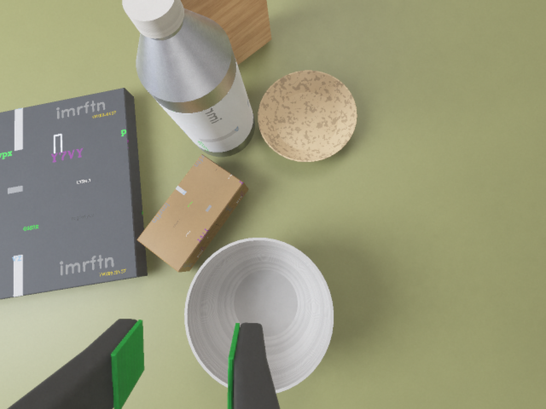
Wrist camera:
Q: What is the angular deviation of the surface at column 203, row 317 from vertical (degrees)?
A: 20°
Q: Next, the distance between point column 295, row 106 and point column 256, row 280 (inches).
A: 7.2 inches
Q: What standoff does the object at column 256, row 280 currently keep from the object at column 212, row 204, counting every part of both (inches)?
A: 1.0 inches
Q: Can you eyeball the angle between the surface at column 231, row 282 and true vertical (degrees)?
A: 44°
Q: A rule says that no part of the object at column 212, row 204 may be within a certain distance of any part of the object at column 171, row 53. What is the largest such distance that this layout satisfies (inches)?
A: 0.3 inches
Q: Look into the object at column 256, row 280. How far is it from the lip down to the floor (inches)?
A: 2.2 inches
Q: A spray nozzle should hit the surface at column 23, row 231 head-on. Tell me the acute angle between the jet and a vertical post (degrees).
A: 0°
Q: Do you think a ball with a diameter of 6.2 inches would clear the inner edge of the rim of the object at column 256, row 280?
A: no
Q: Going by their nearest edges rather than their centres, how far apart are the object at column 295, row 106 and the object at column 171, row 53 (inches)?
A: 0.2 inches
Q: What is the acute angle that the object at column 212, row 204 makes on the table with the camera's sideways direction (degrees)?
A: 55°
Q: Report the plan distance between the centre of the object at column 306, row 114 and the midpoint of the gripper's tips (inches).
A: 7.3 inches
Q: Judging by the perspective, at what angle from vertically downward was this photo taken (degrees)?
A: 11°
